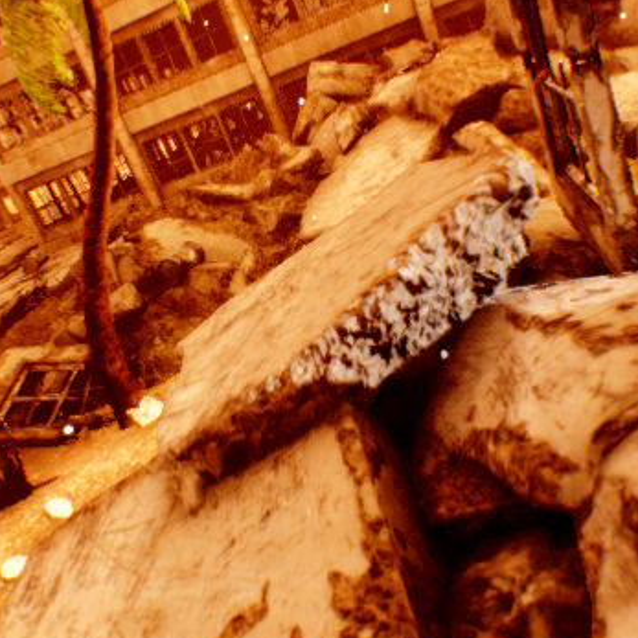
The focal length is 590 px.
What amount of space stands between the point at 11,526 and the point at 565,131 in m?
6.36

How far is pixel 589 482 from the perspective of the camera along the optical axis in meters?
2.35

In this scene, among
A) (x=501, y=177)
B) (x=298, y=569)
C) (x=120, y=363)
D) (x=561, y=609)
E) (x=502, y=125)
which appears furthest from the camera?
(x=502, y=125)

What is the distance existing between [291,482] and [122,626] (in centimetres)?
120

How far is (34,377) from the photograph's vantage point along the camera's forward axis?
8.72 metres

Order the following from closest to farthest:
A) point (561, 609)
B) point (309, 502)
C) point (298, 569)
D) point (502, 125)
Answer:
point (561, 609)
point (298, 569)
point (309, 502)
point (502, 125)

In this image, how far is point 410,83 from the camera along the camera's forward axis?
12.5m

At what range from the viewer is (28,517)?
237 inches

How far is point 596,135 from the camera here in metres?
3.49

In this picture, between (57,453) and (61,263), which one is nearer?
(57,453)

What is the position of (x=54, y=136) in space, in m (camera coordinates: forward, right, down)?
(18.84, -8.95, -6.19)

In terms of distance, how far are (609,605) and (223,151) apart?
2672 cm

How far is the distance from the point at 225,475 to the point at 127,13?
56.9ft

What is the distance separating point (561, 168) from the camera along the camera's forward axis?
4.99m

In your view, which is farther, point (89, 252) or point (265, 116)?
point (265, 116)

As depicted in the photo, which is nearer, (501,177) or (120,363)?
(501,177)

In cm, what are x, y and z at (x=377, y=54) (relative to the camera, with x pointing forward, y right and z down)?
(2313, 238, -1092)

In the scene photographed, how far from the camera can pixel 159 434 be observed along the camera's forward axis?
12.5 feet

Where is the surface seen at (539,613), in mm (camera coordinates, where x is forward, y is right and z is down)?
(2403, 822, 1085)

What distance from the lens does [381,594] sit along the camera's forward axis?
2.47m

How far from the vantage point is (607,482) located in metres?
2.24

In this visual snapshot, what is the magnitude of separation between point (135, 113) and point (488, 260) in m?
17.2

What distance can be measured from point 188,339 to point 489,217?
3000 mm
